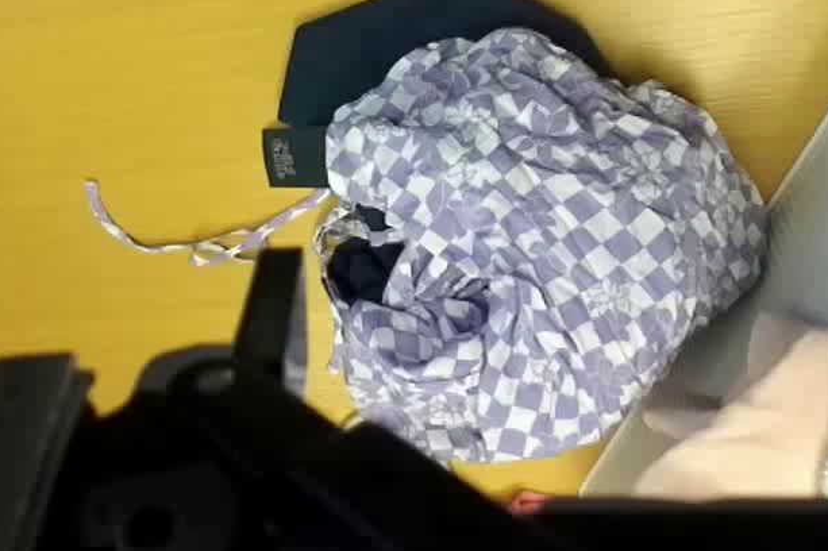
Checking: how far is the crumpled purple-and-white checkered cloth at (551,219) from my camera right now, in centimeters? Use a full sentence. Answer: The depth of the crumpled purple-and-white checkered cloth at (551,219) is 53.8 centimeters.
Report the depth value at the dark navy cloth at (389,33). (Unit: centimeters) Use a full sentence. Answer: From the viewpoint of this photo, the dark navy cloth at (389,33) is 60.2 centimeters away.
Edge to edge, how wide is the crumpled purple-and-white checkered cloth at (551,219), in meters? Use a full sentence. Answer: The real width of the crumpled purple-and-white checkered cloth at (551,219) is roughly 0.238 meters.
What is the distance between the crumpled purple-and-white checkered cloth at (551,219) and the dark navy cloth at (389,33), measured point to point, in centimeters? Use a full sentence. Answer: As the crow flies, the crumpled purple-and-white checkered cloth at (551,219) to the dark navy cloth at (389,33) is 15.6 centimeters.
